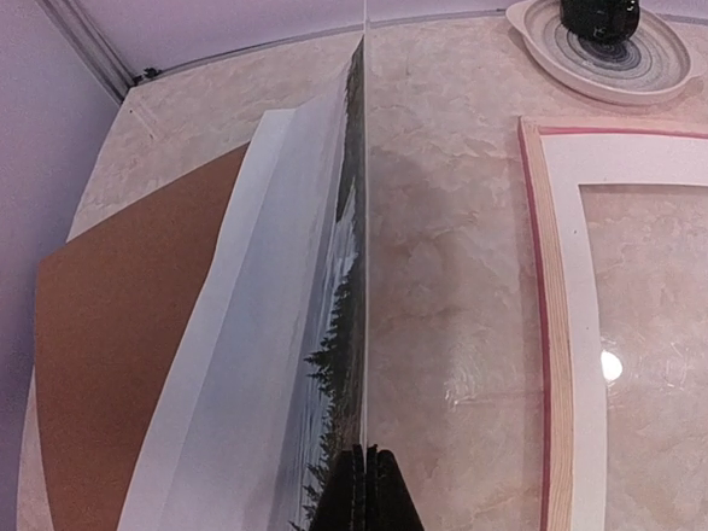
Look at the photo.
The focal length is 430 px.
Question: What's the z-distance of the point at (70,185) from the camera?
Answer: 45.3 cm

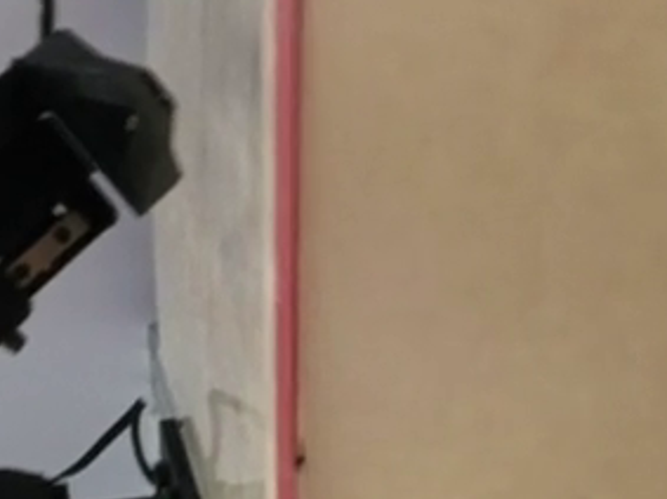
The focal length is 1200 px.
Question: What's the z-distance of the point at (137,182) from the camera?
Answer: 38.8 cm

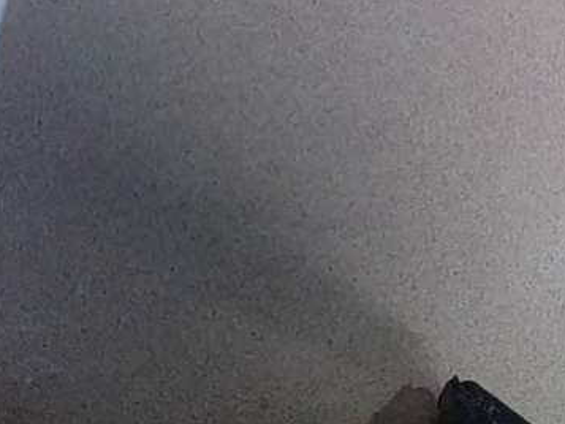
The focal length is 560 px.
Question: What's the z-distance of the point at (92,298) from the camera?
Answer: 10.4 cm

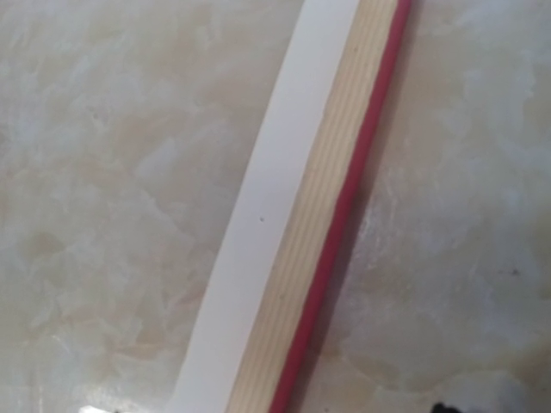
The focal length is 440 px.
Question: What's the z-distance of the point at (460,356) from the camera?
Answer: 13.0 cm

